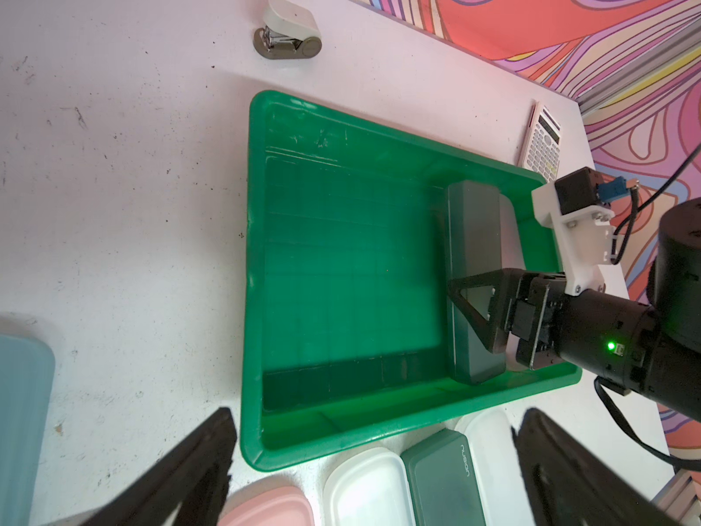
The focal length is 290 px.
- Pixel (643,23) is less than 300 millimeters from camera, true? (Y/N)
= N
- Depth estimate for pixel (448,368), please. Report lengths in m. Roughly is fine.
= 0.32
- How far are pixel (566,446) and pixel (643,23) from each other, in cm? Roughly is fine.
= 75
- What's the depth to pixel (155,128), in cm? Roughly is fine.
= 25
